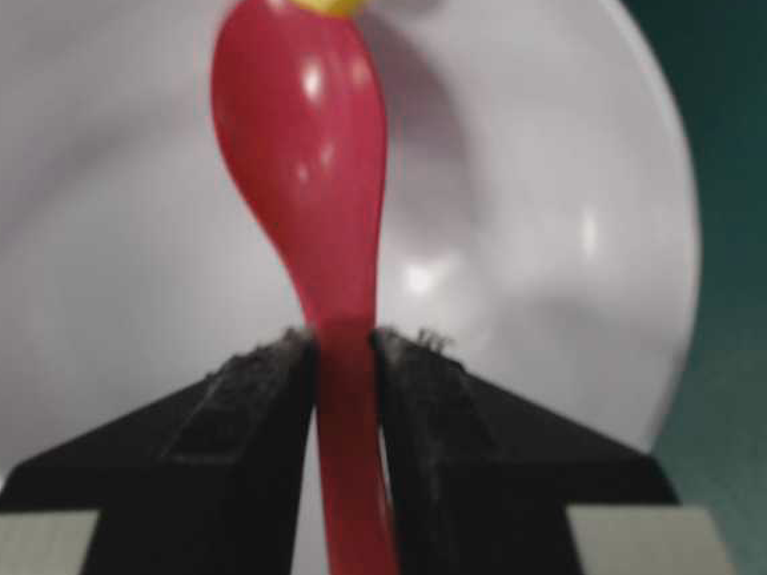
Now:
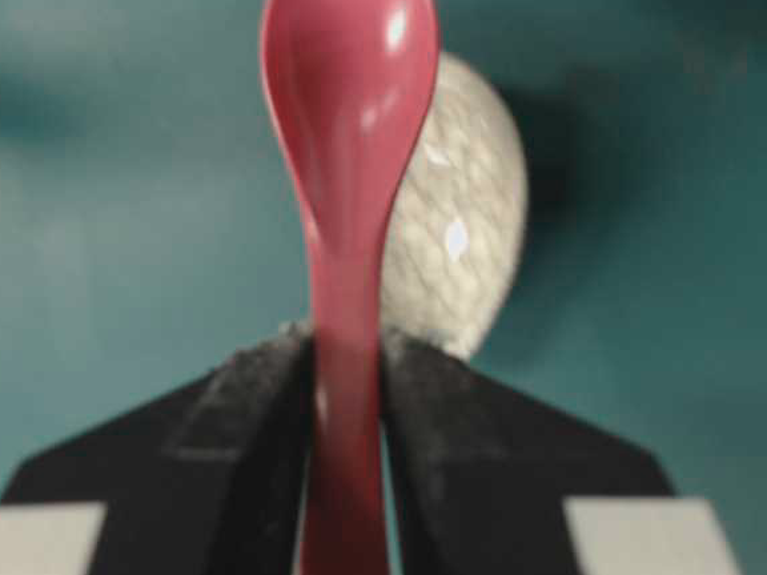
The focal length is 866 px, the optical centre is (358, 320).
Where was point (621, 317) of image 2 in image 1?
out of view
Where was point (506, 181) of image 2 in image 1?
out of view
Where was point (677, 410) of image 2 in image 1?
out of view
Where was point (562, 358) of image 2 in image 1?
out of view
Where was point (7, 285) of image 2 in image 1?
out of view
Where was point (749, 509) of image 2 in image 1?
out of view
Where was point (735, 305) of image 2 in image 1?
out of view
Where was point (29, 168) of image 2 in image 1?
out of view
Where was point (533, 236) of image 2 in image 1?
out of view
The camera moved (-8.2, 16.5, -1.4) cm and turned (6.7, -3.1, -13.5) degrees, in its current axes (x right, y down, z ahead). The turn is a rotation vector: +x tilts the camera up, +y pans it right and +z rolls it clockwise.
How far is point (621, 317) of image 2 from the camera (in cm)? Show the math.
Match in image 1: out of view, so can't triangulate
Estimated depth ≈ 26.5 cm
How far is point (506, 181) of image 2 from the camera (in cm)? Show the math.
Match in image 1: out of view, so can't triangulate
Estimated depth ≈ 24.4 cm
